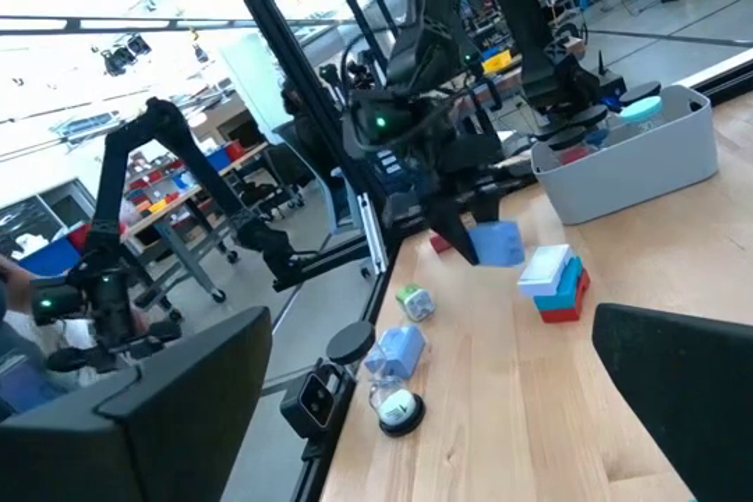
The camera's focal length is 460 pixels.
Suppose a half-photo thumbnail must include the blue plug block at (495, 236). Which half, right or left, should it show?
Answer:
right
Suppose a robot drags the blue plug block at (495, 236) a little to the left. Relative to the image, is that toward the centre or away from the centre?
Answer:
toward the centre
